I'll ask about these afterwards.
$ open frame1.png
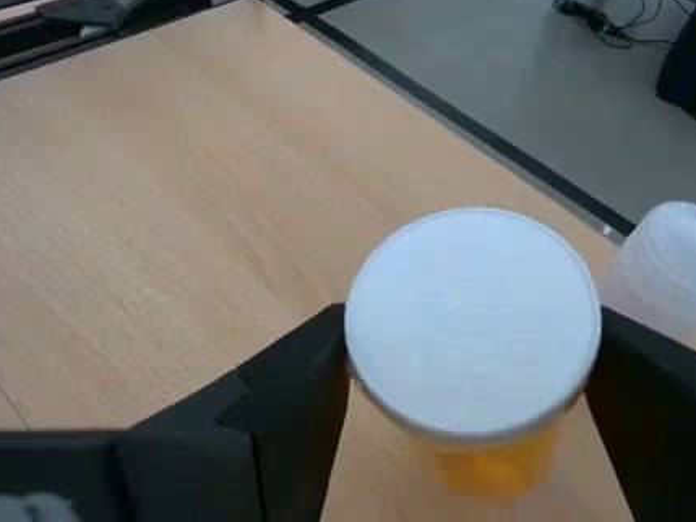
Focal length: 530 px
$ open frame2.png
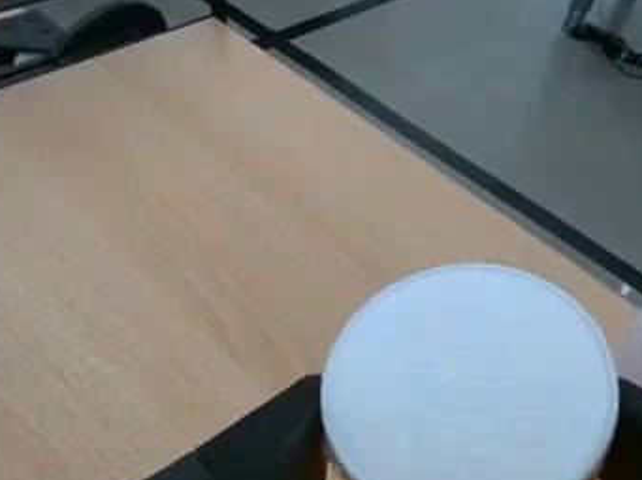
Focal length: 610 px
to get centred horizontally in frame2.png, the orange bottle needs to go left.
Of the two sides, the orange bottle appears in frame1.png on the right.
